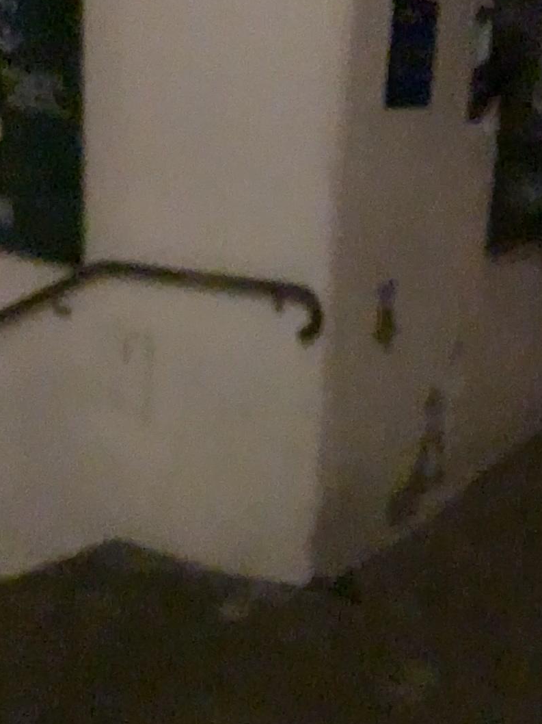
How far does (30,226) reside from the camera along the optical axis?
3.45m

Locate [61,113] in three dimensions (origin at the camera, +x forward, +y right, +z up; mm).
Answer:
(3287, -602, 715)

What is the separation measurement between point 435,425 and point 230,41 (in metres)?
1.37

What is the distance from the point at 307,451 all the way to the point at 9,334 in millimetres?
1218

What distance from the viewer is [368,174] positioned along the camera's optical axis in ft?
9.60

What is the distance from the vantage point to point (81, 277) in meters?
3.43

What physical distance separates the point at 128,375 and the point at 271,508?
0.63m

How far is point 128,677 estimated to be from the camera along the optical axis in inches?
106

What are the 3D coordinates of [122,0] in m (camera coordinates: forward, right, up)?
(3.11, -0.40, 0.98)

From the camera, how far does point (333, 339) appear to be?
2973mm

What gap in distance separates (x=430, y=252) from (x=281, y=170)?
2.03 feet

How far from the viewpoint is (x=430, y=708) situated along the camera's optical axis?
256 cm

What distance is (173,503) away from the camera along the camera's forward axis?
11.0 ft

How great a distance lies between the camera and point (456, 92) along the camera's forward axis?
322cm

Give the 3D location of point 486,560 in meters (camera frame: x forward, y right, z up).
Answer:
(3.40, 0.67, -0.62)

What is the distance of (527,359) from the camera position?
4.26m
